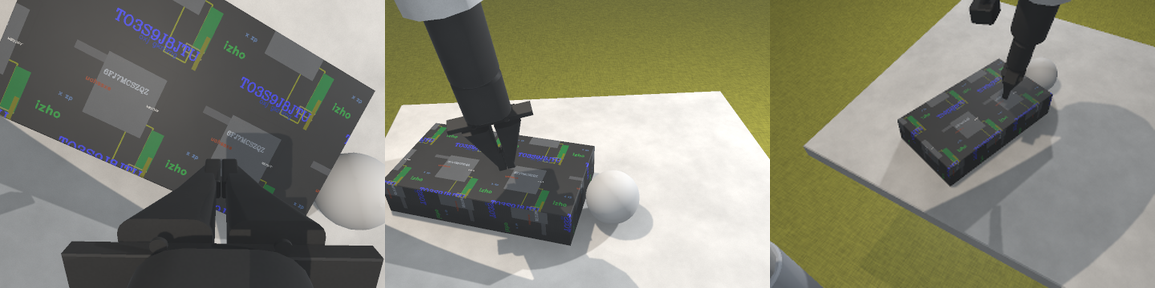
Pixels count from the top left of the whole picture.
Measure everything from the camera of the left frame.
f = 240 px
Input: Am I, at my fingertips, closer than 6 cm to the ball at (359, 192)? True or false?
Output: false
